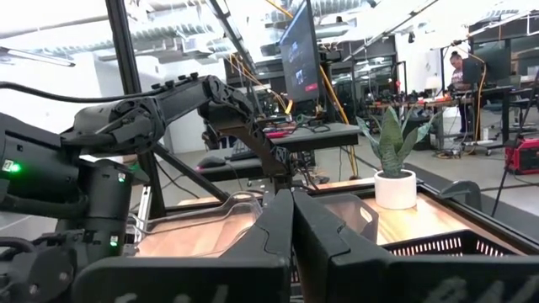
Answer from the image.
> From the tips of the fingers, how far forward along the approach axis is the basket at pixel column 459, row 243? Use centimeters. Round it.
25
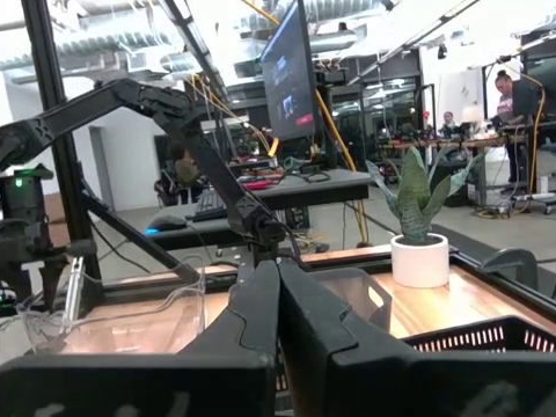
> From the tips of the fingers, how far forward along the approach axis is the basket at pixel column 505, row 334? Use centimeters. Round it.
24
